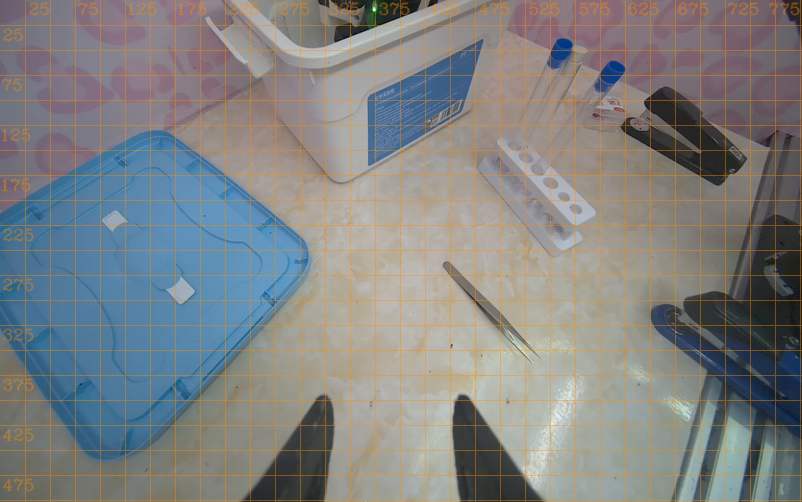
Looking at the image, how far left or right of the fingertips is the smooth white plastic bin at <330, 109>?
55 millimetres to the left

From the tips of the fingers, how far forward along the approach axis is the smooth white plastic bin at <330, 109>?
around 247 millimetres

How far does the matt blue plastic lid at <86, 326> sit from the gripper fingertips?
around 361 millimetres

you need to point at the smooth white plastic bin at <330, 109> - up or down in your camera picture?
up

